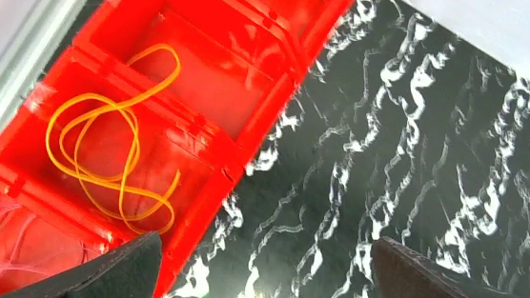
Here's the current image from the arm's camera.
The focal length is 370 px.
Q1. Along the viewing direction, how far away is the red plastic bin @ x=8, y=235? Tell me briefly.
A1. Somewhere near 0.352 meters.

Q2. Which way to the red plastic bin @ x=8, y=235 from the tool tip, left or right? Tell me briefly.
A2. Going by the photo, left.

